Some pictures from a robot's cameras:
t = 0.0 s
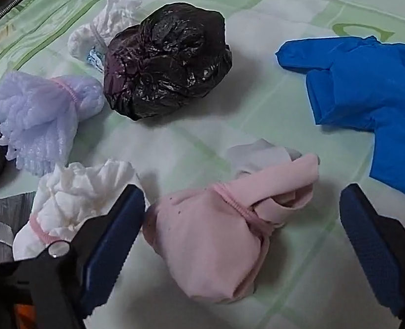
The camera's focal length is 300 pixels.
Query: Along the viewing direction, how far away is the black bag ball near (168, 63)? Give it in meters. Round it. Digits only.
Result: 0.15
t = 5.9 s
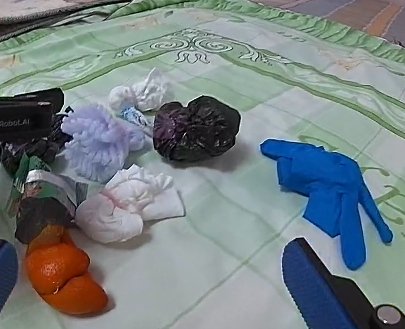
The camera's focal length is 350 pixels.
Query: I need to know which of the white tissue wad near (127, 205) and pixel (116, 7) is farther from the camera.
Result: pixel (116, 7)
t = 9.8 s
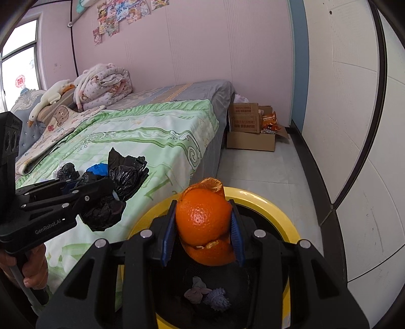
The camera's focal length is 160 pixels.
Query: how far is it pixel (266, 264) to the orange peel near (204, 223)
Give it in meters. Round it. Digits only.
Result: 0.05
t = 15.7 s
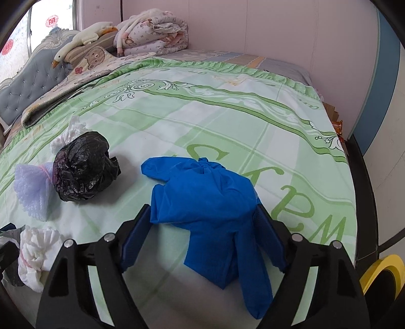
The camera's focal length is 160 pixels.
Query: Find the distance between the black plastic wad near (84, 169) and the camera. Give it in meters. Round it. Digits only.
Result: 0.10
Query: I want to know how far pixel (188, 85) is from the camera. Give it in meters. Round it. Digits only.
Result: 0.36
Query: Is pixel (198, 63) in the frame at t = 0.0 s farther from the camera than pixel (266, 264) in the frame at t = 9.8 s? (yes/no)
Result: Yes
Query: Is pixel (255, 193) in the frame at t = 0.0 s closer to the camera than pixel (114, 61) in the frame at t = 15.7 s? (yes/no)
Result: Yes
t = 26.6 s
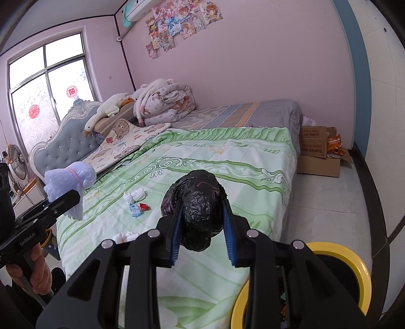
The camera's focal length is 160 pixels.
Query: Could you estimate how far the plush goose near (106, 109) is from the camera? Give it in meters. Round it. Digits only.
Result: 1.57
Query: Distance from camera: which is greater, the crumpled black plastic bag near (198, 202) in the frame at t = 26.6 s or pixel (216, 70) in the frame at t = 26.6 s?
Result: pixel (216, 70) in the frame at t = 26.6 s
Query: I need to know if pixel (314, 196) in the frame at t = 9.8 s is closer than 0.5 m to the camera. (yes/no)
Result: No
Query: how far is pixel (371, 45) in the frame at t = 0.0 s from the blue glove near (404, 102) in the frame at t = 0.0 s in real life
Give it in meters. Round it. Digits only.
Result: 0.04
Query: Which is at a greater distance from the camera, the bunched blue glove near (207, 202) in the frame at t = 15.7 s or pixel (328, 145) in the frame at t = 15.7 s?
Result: pixel (328, 145) in the frame at t = 15.7 s
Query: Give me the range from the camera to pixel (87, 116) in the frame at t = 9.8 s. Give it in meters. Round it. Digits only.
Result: 0.94
